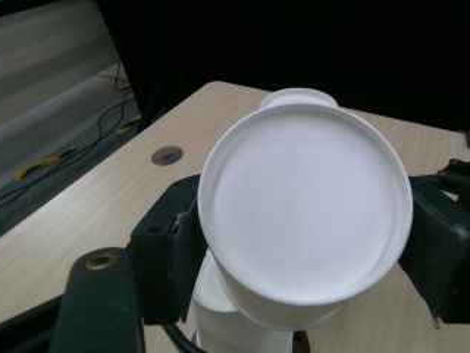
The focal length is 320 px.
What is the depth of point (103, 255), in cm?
6.8
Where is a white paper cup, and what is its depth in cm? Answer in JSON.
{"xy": [304, 194], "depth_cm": 8.3}
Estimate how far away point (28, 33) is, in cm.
139.0
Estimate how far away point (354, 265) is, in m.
0.08
